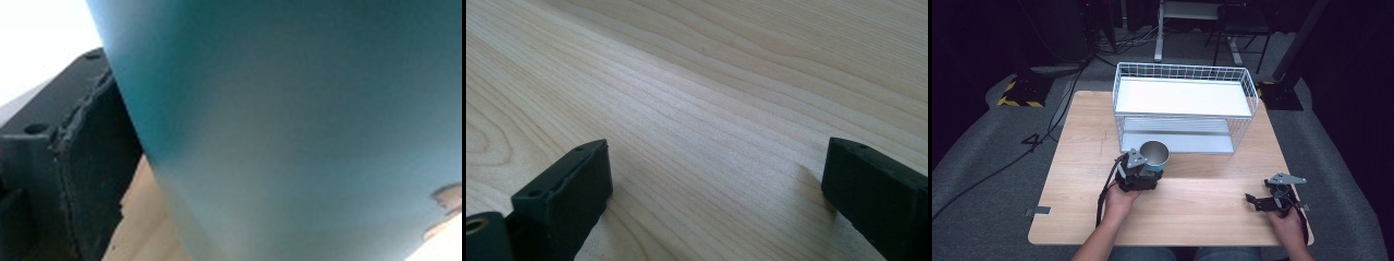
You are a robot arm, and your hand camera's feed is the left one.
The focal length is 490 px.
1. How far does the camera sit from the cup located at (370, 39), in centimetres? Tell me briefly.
The cup located at (370, 39) sits 4.4 cm from the camera.
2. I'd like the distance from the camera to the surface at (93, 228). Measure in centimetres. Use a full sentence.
The z-distance from the camera to the surface at (93, 228) is 8.6 cm.
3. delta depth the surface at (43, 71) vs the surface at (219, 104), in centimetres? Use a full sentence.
Depth-wise, the surface at (43, 71) exceeds the surface at (219, 104) by 12.9 cm.
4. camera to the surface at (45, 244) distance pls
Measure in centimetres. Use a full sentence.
From the lens, the surface at (45, 244) is about 8.2 cm away.
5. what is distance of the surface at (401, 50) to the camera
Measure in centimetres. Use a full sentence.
The camera sees the surface at (401, 50) at a depth of 4.5 cm.
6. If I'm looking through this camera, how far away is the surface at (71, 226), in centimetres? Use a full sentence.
The distance from the camera to the surface at (71, 226) comes out to 8.0 cm.
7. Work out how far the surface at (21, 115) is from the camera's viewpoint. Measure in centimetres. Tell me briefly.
The surface at (21, 115) is at a depth of 8.0 cm.
